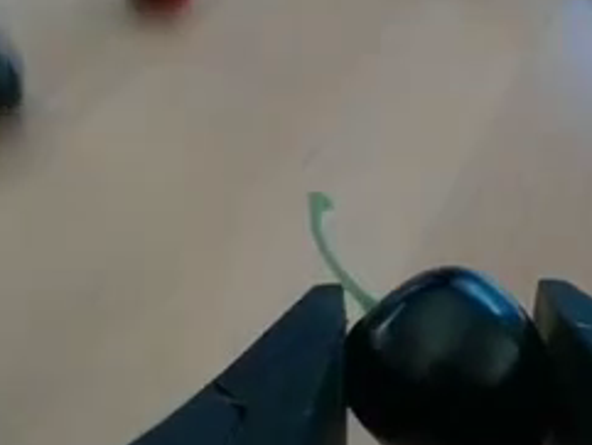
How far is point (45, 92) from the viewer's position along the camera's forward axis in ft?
0.723

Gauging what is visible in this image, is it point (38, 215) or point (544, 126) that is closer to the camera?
point (38, 215)

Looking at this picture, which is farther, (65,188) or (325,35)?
(325,35)

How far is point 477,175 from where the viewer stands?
207 mm

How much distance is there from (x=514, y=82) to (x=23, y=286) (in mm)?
149

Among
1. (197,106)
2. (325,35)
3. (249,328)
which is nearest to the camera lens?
(249,328)

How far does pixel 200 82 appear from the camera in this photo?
0.227 metres

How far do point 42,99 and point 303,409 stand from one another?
16.9 centimetres

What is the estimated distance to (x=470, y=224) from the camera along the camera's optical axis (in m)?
0.195

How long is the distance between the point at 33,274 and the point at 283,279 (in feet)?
0.180

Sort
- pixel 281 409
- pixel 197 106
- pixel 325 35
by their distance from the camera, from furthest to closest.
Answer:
pixel 325 35 → pixel 197 106 → pixel 281 409

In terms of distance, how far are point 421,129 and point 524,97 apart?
3.7cm

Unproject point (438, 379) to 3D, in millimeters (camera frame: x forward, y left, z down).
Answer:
(88, -16, 17)

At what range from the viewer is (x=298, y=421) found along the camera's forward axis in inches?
2.78

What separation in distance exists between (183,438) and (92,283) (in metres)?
0.116

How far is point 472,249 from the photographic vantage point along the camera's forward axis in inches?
7.46

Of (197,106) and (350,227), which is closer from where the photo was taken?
(350,227)

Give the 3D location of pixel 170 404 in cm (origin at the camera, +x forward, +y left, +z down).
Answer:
(15.9, 2.4, 3.5)

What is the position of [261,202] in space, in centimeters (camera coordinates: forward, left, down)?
(19.7, 0.8, -0.5)

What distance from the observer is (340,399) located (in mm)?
90

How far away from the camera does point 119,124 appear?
21.3 centimetres

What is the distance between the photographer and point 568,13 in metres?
0.263

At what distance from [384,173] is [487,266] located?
0.038 metres
